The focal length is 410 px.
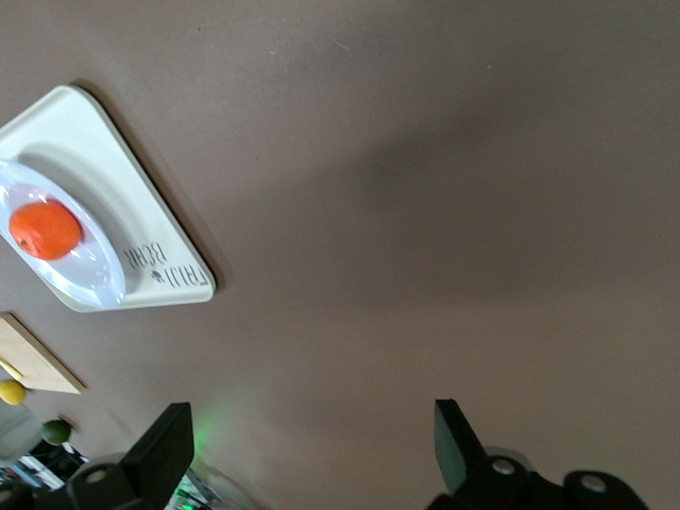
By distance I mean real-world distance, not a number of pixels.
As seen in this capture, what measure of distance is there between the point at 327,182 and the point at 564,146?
0.575 feet

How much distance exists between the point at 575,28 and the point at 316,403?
49.8 cm

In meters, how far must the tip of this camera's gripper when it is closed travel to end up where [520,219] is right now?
0.209

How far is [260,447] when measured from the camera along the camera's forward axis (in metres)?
0.733

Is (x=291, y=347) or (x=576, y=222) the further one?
(x=291, y=347)

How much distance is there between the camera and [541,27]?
22.5 centimetres

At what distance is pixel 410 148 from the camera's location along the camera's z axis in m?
0.297

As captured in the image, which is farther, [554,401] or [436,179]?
[554,401]

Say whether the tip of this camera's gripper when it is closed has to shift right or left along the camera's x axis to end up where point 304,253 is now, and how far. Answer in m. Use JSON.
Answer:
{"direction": "left", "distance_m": 0.027}

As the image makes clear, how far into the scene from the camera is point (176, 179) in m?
0.415

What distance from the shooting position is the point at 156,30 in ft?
1.066

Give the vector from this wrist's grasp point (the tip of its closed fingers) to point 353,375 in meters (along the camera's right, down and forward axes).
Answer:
(0.023, 0.082, 0.326)

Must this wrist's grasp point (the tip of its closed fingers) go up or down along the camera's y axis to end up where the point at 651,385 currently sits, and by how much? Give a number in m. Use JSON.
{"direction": "down", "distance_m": 0.045}

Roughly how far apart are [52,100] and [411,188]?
1.230ft

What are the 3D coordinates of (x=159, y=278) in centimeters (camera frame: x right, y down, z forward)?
(-23.9, 2.9, 53.5)

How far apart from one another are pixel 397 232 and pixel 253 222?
14.9 cm

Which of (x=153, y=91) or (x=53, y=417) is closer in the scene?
(x=153, y=91)

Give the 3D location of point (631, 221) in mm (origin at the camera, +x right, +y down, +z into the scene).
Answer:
(188, -23, 265)

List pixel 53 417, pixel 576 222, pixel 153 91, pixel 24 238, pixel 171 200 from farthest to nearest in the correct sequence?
1. pixel 53 417
2. pixel 24 238
3. pixel 171 200
4. pixel 153 91
5. pixel 576 222

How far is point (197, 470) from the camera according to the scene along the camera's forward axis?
981mm

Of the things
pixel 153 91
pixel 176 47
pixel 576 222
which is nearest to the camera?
pixel 576 222

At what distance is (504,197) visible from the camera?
11.40 inches

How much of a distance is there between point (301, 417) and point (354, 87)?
0.480m

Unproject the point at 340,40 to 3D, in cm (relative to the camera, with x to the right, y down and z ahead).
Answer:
(-0.1, -14.4, 27.3)

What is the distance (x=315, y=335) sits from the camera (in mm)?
474

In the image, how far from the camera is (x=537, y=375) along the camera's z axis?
1.227ft

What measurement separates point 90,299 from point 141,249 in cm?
20.2
